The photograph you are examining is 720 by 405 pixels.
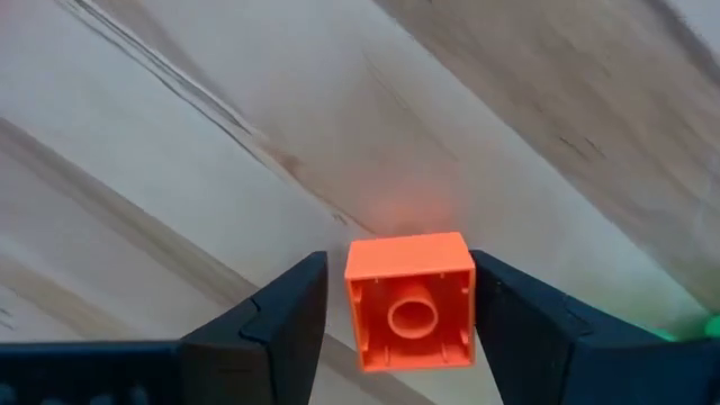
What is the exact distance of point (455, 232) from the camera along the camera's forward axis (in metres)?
0.107

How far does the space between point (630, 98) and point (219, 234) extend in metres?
0.129

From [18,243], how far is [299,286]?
0.355 feet

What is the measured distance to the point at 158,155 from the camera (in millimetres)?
109

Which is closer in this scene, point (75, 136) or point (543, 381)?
point (543, 381)

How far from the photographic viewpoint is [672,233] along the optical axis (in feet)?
0.377

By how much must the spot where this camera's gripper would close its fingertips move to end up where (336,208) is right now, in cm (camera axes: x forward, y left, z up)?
(0.6, 2.0, 1.7)

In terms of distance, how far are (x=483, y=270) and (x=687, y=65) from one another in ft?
0.258

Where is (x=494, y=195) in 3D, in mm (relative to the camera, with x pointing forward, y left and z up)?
(112, -39, 3)

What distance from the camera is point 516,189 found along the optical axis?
11.1 centimetres

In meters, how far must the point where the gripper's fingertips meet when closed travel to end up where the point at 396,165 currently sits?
0.030

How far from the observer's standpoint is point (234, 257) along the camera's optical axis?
12.2 centimetres

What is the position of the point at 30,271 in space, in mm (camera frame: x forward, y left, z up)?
(124, 115, -23)

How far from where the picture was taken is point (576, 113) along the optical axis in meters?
0.102

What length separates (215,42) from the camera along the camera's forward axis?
0.098 m

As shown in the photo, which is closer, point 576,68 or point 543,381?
point 543,381

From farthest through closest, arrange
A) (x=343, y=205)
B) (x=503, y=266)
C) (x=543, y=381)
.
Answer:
(x=343, y=205), (x=503, y=266), (x=543, y=381)

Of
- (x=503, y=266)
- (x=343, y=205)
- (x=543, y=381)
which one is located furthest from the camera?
(x=343, y=205)

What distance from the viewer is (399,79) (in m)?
0.100

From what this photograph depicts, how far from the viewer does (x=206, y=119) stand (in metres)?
0.106

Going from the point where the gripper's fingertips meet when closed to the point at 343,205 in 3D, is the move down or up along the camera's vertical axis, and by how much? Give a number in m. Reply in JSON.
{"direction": "up", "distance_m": 0.018}

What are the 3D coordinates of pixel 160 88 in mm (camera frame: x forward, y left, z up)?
(102, 59, 33)

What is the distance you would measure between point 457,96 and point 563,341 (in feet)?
0.221

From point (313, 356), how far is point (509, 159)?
0.252ft

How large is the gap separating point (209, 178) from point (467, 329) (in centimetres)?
8.6

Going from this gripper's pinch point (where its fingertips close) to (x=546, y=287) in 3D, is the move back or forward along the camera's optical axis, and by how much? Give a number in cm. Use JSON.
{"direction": "back", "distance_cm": 3.0}
